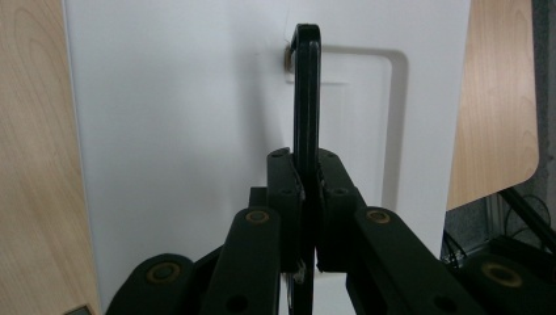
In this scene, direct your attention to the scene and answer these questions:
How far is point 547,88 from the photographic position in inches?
44.43

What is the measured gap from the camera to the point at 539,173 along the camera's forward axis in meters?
1.200

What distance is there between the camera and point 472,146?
1.048 ft

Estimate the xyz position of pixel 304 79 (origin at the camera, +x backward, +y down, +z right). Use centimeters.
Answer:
(-8.8, -2.4, 0.8)

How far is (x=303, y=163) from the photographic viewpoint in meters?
0.092

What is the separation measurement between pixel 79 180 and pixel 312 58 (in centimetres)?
22.7

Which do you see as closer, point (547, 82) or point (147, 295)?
point (147, 295)

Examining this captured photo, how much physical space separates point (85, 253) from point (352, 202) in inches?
9.91

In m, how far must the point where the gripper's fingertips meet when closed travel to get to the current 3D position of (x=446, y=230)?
1.252

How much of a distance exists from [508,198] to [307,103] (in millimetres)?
1362

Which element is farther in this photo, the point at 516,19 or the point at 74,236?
the point at 516,19

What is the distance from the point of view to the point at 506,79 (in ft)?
1.037

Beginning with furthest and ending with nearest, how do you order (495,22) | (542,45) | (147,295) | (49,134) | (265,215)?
(542,45) → (495,22) → (49,134) → (265,215) → (147,295)

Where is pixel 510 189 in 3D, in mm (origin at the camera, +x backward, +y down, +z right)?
(-1105, 127, 912)

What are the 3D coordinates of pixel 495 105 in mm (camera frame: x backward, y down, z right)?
(-318, -58, 244)

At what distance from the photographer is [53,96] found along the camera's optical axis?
0.216m

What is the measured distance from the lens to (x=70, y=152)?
0.224m

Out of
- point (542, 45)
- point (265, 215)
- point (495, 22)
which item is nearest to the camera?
point (265, 215)

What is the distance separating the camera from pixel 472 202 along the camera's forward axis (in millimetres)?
1135

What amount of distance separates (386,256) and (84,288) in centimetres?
27.8

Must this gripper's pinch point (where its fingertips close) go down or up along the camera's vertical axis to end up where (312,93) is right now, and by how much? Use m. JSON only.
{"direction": "up", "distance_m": 0.026}

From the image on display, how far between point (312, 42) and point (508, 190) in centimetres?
136.3

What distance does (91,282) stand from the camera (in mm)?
242

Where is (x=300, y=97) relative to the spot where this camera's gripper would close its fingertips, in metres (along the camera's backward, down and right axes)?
(0.023, -0.025, -0.002)

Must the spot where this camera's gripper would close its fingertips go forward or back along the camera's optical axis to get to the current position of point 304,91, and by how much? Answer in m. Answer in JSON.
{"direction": "back", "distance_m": 0.024}

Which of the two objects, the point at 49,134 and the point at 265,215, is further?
the point at 49,134

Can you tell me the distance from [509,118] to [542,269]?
1.073 meters
